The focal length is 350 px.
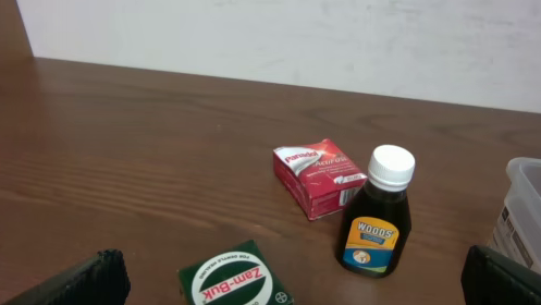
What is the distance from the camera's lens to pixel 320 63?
22.91 inches

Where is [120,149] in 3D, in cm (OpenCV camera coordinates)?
(-17.9, -0.4, 43.1)

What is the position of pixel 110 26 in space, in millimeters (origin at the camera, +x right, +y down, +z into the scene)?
(-275, -217, 610)

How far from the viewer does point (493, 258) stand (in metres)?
0.08

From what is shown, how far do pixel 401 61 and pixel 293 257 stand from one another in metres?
0.40

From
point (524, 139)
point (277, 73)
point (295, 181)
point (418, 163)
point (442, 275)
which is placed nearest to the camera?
point (442, 275)

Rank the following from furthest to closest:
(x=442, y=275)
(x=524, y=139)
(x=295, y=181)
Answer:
(x=524, y=139), (x=295, y=181), (x=442, y=275)

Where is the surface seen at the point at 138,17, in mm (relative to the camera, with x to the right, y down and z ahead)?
(-220, -225, 592)

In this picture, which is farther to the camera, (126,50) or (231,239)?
(126,50)

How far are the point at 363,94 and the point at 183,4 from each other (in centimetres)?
33.1

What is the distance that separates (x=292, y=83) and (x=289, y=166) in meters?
0.29

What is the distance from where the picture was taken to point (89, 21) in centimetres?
61.1

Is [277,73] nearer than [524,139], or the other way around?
[524,139]

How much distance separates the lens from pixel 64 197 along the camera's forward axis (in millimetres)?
358

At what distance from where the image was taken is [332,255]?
30.8cm

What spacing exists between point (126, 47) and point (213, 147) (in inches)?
12.42

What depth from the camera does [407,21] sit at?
52.0 centimetres

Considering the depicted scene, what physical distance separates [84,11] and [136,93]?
0.606 ft

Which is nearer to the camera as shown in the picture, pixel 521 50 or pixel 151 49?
pixel 521 50

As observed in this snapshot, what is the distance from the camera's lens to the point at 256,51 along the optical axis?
589mm

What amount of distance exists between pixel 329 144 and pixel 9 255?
30.9cm

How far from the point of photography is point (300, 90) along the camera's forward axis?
595mm

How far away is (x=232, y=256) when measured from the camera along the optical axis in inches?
10.64
